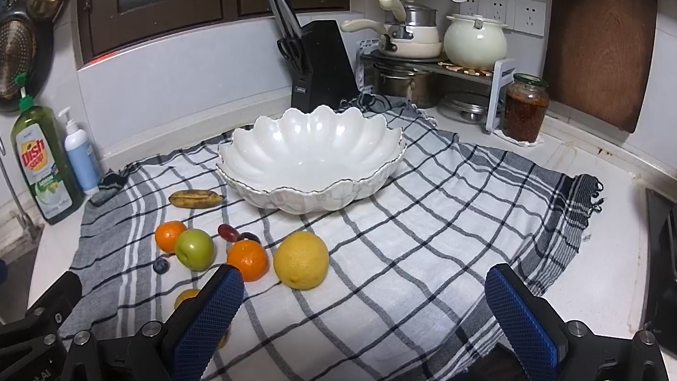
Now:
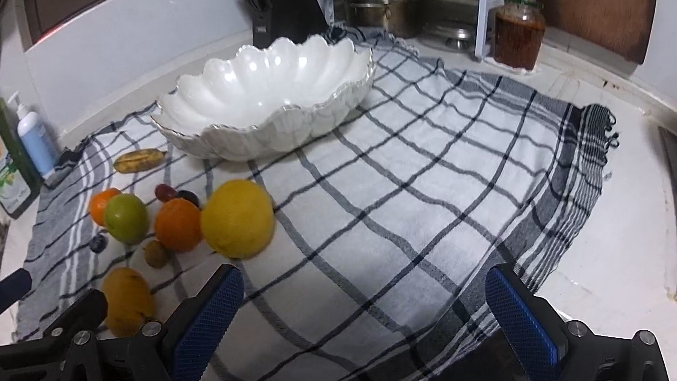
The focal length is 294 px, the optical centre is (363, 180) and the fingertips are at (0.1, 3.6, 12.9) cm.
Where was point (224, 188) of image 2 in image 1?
[293, 236]
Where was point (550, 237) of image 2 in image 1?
[530, 285]
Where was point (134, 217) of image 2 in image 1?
[205, 249]
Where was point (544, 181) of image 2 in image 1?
[531, 243]
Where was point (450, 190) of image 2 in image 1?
[458, 249]
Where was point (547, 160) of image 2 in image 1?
[535, 225]
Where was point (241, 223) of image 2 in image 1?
[310, 265]
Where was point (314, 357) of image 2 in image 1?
[353, 364]
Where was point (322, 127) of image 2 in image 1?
[364, 194]
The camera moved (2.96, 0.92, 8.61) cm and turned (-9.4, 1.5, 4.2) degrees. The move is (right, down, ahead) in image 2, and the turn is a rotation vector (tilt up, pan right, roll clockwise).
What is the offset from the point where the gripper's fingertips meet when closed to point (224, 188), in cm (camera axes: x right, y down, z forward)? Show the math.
In image 1: (293, 236)
Lens distortion: too large to triangulate
Estimated depth ≈ 19.9 cm
Right of the camera ≈ -10.3 cm
Down from the camera ≈ 0.6 cm
Offset = (right, down, depth) − fingertips = (-10.3, 0.6, 19.9) − (0.1, 3.6, 12.9) = (-10.4, -3.0, 7.0) cm
Between the fingers? no
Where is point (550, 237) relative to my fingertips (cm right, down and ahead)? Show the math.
In image 1: (530, 285)
Lens distortion: too large to triangulate
Estimated depth ≈ 20.1 cm
Right of the camera ≈ 15.2 cm
Down from the camera ≈ 4.7 cm
Offset = (right, down, depth) − fingertips = (15.2, 4.7, 20.1) − (0.1, 3.6, 12.9) = (15.1, 1.1, 7.2) cm
Between the fingers? no
